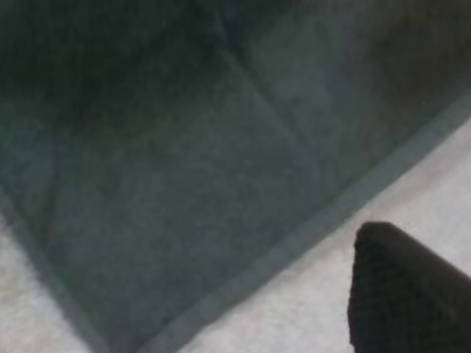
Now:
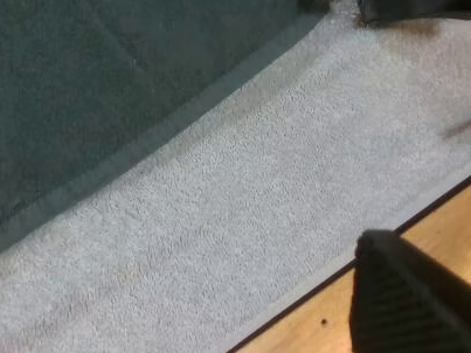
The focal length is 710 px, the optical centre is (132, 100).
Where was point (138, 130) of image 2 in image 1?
[298, 221]
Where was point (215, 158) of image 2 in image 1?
hidden
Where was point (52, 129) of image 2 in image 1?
[200, 223]
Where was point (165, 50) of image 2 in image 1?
[329, 120]
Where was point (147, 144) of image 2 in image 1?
[309, 238]
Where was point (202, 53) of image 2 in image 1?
[373, 121]
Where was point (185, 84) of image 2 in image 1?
[353, 162]
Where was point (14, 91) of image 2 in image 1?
[157, 178]
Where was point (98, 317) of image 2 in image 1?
out of view
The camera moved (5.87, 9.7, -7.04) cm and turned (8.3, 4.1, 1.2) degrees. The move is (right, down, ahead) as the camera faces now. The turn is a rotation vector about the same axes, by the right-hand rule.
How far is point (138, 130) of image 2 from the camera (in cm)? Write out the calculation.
Match in image 1: (298, 221)
Lens distortion: small
With the camera's turn undone = (298, 221) rotated by (-8.3, -4.1, -1.2) degrees = (254, 325)
Disparity in y = 325 - 130 = 195 px
Pixels from centre = 325 - 100 = 225 px
Depth = (focal length * move down - pixels from centre * move ahead) / disparity = (710 * 9.7 - 225 * (-7.04)) / 195 = (6887 - (-1584)) / 195 = 8471 / 195 = 43.4 cm
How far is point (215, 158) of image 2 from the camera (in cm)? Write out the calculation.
Match in image 1: hidden, so can't triangulate
Estimated depth: about 44.5 cm
